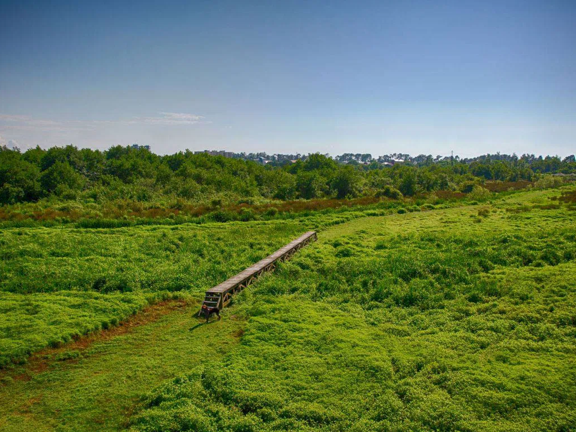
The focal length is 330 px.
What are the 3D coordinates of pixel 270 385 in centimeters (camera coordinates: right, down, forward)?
(-42, 419, 809)

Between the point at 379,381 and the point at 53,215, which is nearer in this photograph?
the point at 379,381

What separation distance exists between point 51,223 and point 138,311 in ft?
72.7

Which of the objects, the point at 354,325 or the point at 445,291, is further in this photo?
the point at 445,291

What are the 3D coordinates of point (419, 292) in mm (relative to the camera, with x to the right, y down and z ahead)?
(5288, 3067, 12929)

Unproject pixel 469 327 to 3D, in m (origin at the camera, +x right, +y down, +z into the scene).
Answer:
(5.84, 3.59, 10.36)

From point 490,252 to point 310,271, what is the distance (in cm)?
993

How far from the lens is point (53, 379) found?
8859mm

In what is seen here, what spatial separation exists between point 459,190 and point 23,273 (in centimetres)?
6879

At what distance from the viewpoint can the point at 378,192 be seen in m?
55.4

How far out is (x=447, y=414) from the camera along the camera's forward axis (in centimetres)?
686

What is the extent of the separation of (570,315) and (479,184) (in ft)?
222

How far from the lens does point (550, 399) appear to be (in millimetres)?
7062

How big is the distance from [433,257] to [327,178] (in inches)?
1853

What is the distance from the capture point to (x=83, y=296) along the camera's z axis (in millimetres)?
14016

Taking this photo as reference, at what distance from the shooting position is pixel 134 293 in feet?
47.1

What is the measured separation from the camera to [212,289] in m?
12.6

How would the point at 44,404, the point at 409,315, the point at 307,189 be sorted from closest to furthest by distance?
the point at 44,404 → the point at 409,315 → the point at 307,189

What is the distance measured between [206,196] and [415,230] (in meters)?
32.8

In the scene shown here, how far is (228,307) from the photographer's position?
12.8 m

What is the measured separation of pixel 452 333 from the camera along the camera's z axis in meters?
10.1

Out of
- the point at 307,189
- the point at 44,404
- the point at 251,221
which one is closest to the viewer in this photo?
the point at 44,404

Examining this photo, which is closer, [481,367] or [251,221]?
[481,367]
